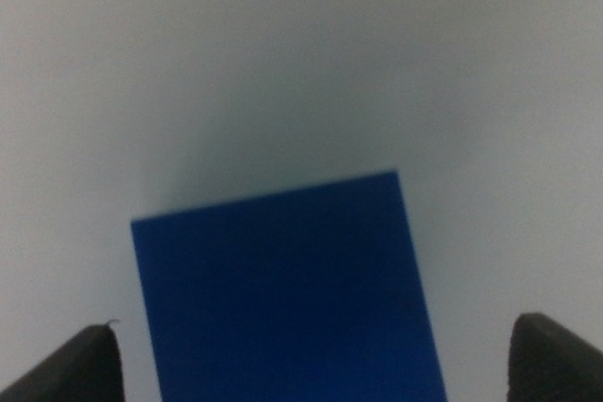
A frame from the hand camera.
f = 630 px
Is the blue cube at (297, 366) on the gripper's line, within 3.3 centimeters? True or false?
True.
